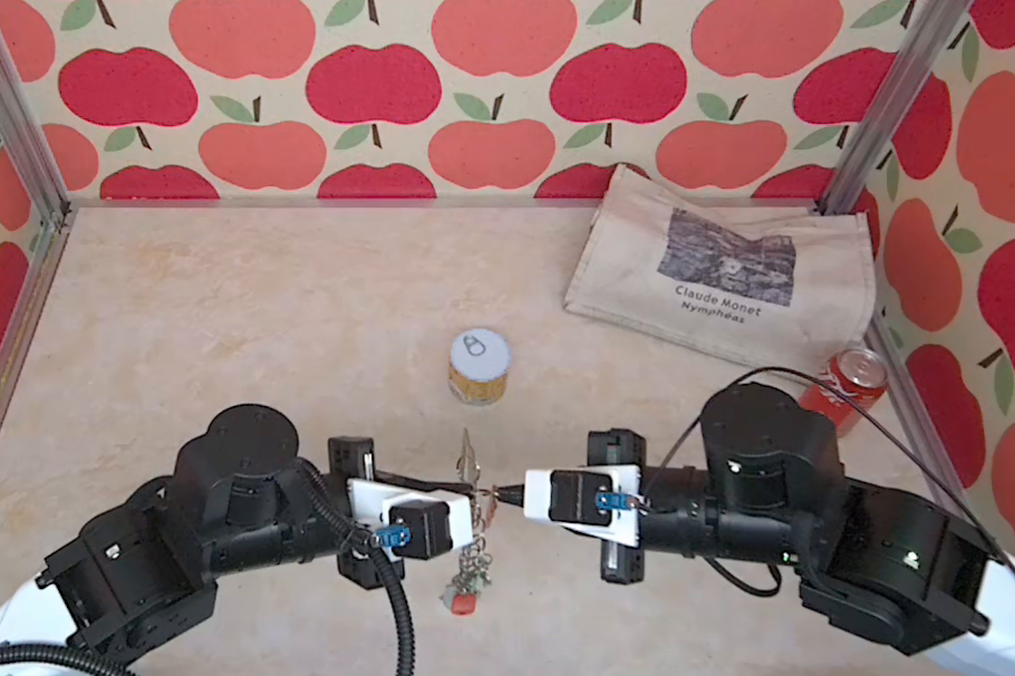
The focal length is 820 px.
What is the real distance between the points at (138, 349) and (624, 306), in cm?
64.4
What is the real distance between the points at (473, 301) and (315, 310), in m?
0.218
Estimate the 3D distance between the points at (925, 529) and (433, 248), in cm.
79.0
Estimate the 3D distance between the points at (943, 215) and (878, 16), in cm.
26.6
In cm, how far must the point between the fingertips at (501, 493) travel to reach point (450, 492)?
9.8
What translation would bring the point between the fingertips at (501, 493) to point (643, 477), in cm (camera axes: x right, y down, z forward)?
8.7, -2.8, -6.6
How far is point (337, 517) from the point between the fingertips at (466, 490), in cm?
11.9
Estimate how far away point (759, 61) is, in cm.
109.7
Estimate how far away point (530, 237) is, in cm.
121.2
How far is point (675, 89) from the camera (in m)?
1.137
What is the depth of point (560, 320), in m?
1.106
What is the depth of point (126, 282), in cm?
115.2
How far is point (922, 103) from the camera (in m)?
1.082
